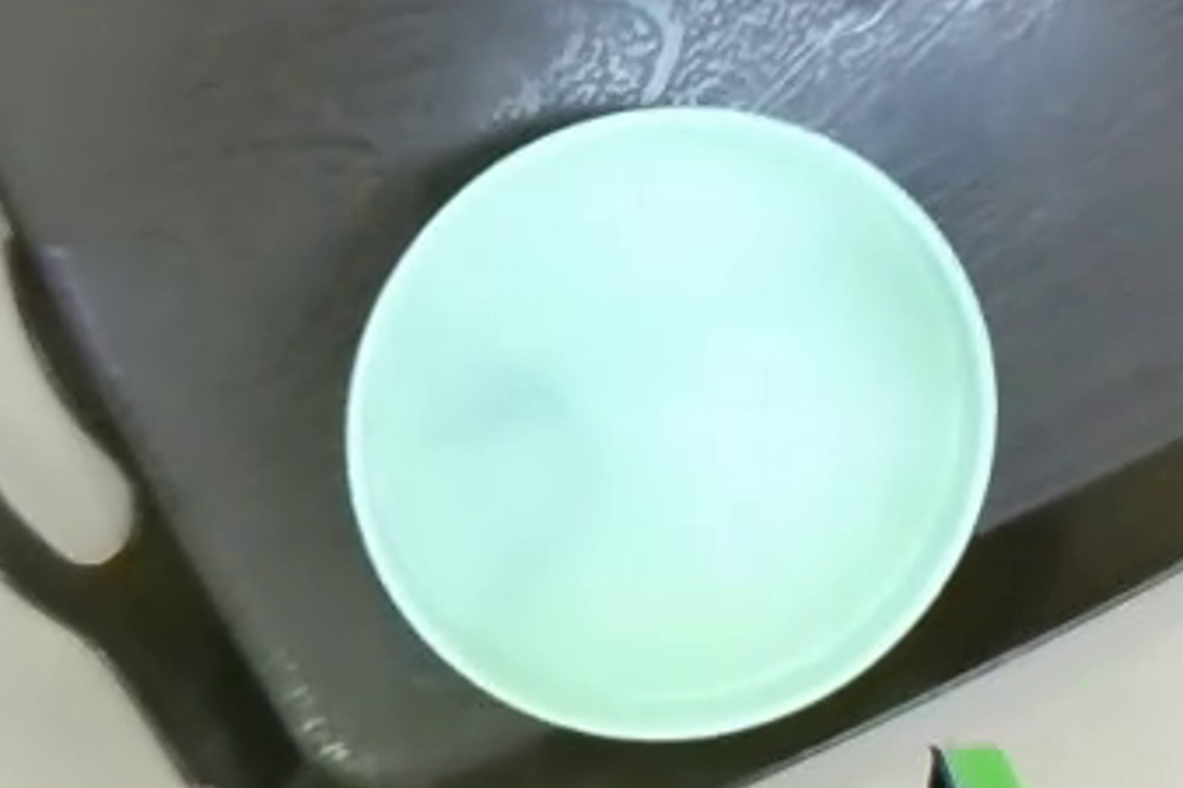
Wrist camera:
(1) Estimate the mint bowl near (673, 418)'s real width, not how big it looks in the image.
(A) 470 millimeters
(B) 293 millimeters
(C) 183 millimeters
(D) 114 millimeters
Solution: D
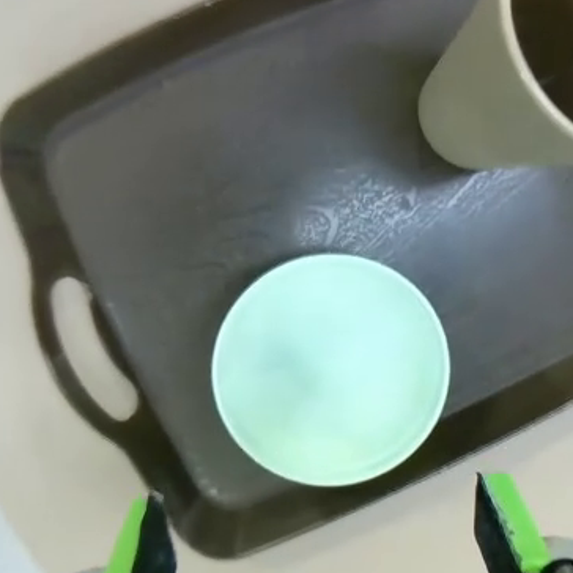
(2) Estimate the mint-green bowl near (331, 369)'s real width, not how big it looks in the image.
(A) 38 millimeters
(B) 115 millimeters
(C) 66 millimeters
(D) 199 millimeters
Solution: B
